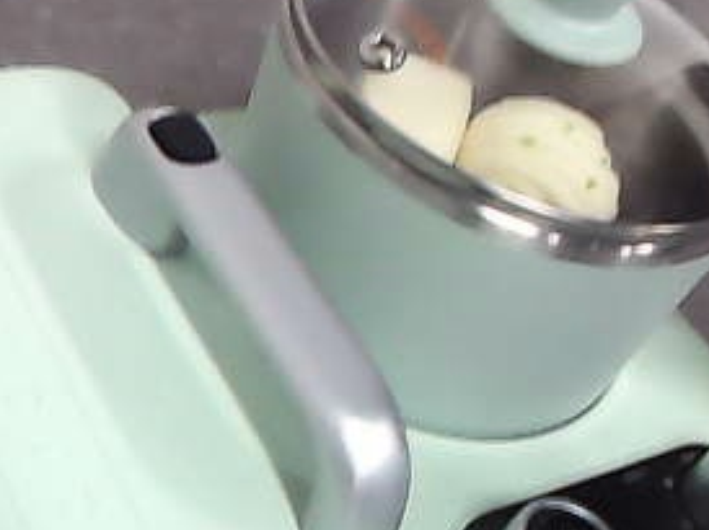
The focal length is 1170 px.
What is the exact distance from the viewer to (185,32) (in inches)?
23.27

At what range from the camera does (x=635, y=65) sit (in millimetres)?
393

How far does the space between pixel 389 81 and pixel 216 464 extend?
15.4 cm

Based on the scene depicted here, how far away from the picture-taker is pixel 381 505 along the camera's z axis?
27.6 cm

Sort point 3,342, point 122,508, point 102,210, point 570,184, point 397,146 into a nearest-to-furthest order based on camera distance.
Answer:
point 122,508 → point 3,342 → point 397,146 → point 102,210 → point 570,184

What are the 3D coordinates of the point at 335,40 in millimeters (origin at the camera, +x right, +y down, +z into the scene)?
(-7, -74, 399)

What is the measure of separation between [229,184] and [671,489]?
0.597 feet

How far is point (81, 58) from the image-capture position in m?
0.55

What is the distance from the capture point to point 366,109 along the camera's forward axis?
32.5 centimetres

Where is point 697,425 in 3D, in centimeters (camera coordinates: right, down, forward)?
(11.7, 5.6, 41.8)

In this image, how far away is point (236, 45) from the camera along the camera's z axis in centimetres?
59.9

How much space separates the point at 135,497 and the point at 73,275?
0.07m

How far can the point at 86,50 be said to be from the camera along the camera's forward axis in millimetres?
554

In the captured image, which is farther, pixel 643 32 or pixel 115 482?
pixel 643 32

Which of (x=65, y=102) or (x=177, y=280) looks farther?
(x=65, y=102)

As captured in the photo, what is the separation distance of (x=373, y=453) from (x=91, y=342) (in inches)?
3.43

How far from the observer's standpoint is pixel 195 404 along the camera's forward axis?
0.31m

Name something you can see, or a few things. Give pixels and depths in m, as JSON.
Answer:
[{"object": "flecked bun", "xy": [539, 156], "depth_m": 0.376}, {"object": "plain bun", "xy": [417, 104], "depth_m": 0.388}]
